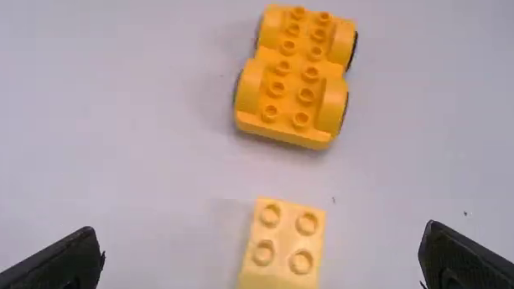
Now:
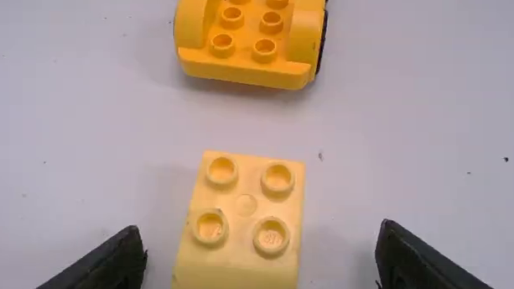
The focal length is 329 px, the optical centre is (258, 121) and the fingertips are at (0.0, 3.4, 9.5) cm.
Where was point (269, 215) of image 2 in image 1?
[301, 246]
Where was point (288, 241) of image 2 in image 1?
[312, 265]
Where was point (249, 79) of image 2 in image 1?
[287, 139]
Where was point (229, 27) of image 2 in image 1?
[274, 97]
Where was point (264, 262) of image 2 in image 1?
[297, 277]
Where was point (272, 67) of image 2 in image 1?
[306, 134]
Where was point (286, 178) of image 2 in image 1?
[313, 222]
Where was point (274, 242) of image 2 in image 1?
[303, 264]
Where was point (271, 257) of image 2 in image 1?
[301, 274]
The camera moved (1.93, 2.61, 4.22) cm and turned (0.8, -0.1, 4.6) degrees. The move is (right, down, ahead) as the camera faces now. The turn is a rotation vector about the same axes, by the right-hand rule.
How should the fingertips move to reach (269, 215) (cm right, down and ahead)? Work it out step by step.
Same point in image 1: (301, 246)
Lens distortion: small
With the camera's turn undone = (301, 246) rotated by (-0.8, 0.1, -4.6) degrees = (312, 247)
Parallax in x = 312 - 269 = 43 px
Pixels from centre = 312 - 258 = 54 px
Depth = (focal length * move right - pixels from centre * move ahead) / parallax = (329 * 1.93 - 54 * 4.22) / 43 = (634.97 - 227.88) / 43 = 407.09 / 43 = 9.5 cm
Right of the camera = (x - centre x) * depth / focal length = (269 - 258) * 9.5 / 329 = 0.3 cm
Down from the camera = (y - centre y) * depth / focal length = (215 - 121) * 9.5 / 329 = 2.7 cm
Offset = (right, down, depth) - fingertips = (0.3, 2.7, 9.5) - (0.0, 3.4, 9.5) = (0.3, -0.7, 0.0) cm
If I closed now, would that point be between the fingertips? yes
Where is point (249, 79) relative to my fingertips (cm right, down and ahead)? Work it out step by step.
Same point in image 1: (287, 139)
Lens distortion: small
With the camera's turn undone = (287, 139) rotated by (-0.8, 0.1, -4.6) degrees = (289, 141)
Parallax in y = 141 - 79 = 62 px
Pixels from centre = 141 - 121 = 20 px
Depth = (focal length * move down - pixels from centre * move ahead) / parallax = (329 * 2.61 - 20 * 4.22) / 62 = (858.69 - 84.4) / 62 = 774.29 / 62 = 12.5 cm
Right of the camera = (x - centre x) * depth / focal length = (249 - 258) * 12.5 / 329 = -0.3 cm
Down from the camera = (y - centre y) * depth / focal length = (79 - 121) * 12.5 / 329 = -1.6 cm
Offset = (right, down, depth) - fingertips = (-0.3, -1.6, 12.5) - (0.0, 3.4, 9.5) = (-0.3, -5.0, 3.0) cm
If I closed now, would that point be between the fingertips? no
